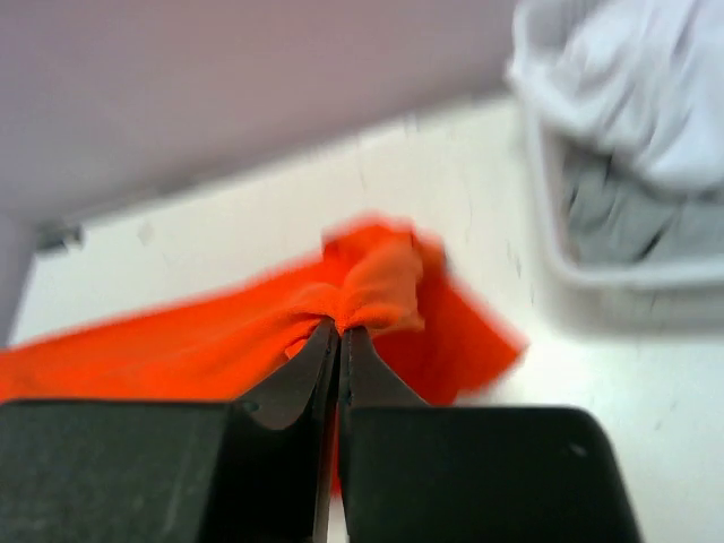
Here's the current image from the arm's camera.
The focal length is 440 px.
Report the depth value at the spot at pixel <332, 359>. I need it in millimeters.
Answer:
105 millimeters
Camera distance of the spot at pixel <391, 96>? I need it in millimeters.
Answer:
590 millimeters
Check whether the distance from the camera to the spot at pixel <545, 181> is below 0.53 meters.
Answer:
Yes
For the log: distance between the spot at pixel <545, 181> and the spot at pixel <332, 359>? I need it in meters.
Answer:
0.345 meters
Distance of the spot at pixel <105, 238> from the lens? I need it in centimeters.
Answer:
76.2 centimeters
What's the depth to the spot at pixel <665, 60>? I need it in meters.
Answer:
0.370 meters
